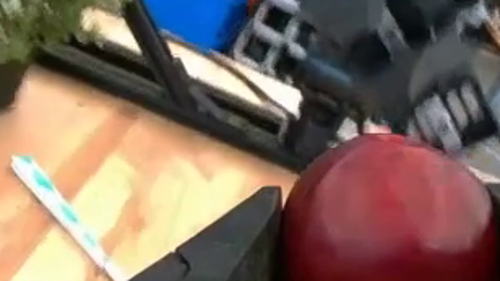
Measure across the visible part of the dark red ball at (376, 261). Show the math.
Real span ~ 3.7 cm
Endpoints: (281, 261), (499, 261)
Span in pixels = 499 - 281 = 218 px
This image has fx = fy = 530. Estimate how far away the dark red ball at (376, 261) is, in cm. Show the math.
Depth = focal length * real span / span in pixels = 530 * 3.7 / 218 = 9.0 cm
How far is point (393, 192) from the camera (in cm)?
9.0
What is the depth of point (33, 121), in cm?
46.1
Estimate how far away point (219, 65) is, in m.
0.687
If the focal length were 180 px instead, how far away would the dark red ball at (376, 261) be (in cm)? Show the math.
Depth = focal length * real span / span in pixels = 180 * 3.7 / 218 = 3.1 cm
